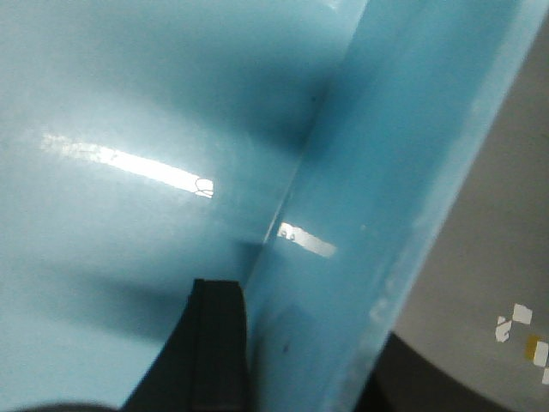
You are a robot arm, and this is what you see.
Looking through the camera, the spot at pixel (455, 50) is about three inches away.
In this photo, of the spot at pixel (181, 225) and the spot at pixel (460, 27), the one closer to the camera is the spot at pixel (460, 27).
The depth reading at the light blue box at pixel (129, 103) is six inches.
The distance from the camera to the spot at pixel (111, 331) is six inches.
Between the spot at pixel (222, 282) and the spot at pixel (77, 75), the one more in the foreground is the spot at pixel (222, 282).
